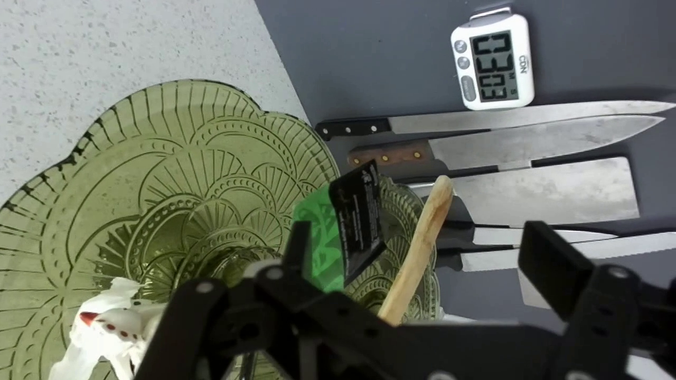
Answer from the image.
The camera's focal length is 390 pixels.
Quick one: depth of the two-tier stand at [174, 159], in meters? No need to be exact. I'd say 0.26 meters.
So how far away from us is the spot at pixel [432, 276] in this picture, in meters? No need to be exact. About 0.31 meters from the camera.
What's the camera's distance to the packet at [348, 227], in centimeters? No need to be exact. It's about 21 centimeters away.
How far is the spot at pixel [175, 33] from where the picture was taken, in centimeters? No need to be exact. Roughly 37 centimeters.
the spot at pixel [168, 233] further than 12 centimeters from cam yep
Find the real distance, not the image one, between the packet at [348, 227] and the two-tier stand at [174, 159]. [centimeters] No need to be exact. approx 13 centimeters
